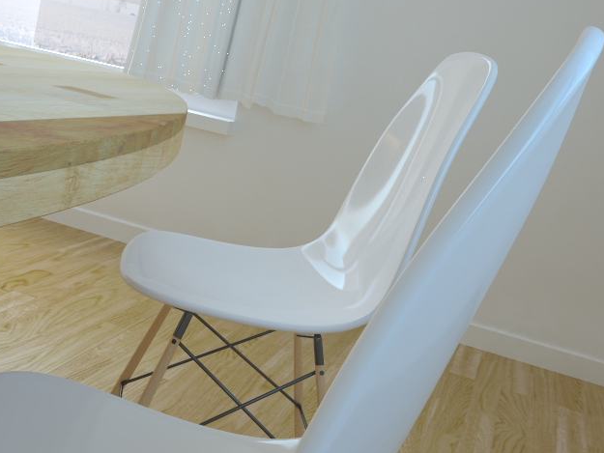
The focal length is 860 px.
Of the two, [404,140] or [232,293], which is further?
[404,140]

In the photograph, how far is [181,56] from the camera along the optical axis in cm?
293

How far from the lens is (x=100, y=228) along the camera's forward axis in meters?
3.24

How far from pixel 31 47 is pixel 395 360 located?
10.5 feet

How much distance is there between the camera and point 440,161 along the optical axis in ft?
4.23

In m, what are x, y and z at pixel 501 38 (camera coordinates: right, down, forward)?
(0.64, -0.61, 2.75)

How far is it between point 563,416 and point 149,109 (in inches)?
68.5

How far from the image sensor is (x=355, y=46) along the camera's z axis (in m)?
2.88

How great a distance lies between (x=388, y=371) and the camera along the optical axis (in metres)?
0.42

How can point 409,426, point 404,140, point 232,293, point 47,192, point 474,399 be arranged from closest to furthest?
point 409,426 < point 47,192 < point 232,293 < point 404,140 < point 474,399

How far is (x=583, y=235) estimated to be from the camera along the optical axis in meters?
2.78

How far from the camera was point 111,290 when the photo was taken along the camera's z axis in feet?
8.74

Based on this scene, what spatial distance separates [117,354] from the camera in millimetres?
2193

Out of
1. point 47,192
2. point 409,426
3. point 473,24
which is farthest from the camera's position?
point 473,24

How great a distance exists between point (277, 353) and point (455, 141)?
135 centimetres

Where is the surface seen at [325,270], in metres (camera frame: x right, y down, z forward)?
(0.04, 0.08, 1.53)

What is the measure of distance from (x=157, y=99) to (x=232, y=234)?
1.76 meters

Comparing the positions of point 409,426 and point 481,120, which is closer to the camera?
point 409,426

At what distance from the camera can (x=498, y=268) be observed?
0.51 meters

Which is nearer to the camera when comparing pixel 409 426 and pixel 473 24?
pixel 409 426

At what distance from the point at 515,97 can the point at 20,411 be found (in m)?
2.25

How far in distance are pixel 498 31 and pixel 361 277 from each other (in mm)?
1599

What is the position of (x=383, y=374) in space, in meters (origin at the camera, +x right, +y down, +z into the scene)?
(0.04, 0.07, 0.42)
